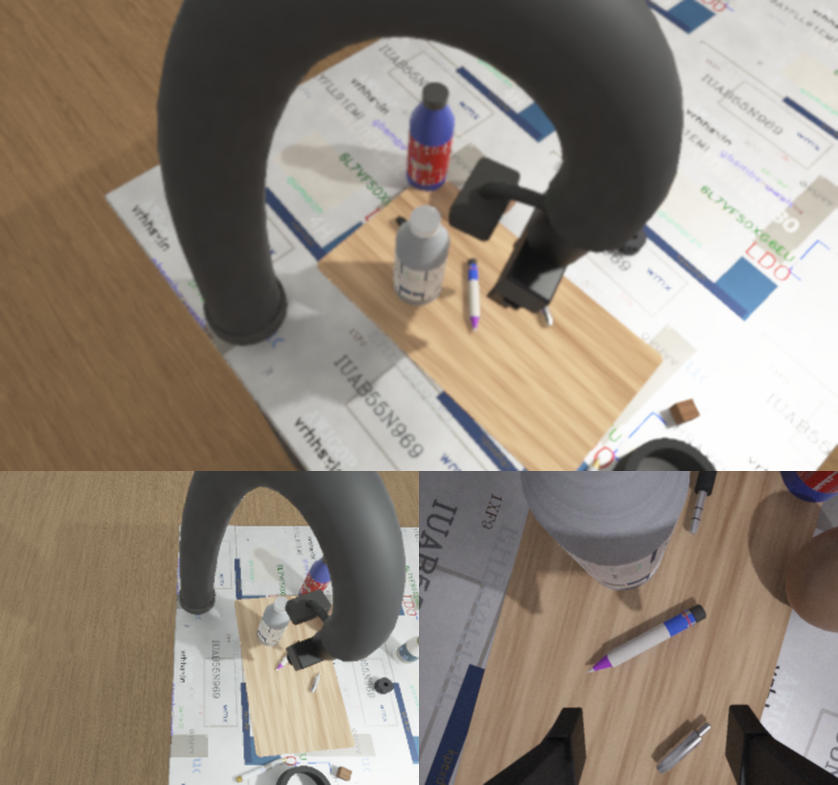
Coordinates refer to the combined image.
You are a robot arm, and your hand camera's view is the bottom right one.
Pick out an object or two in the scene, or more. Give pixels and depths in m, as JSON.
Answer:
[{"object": "marker", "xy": [651, 638], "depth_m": 0.182}, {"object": "plug", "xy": [681, 748], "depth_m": 0.184}, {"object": "bottle", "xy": [609, 518], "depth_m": 0.077}]

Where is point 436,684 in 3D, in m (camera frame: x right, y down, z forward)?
(-0.135, 0.040, 0.201)

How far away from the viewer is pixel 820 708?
192mm

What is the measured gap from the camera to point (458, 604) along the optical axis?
0.653 feet

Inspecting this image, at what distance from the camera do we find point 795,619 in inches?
7.53

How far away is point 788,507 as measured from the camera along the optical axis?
0.19 meters

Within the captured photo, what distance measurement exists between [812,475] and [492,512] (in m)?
0.22

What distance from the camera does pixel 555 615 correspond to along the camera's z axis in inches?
7.70

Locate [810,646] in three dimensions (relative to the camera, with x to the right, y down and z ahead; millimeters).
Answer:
(139, 14, 191)

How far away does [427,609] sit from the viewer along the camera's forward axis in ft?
0.66

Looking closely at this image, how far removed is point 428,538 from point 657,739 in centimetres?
21.6

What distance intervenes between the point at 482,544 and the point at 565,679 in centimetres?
11.2

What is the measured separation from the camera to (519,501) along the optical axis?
196 millimetres

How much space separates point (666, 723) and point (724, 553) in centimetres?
13.3

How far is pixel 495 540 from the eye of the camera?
0.20 m
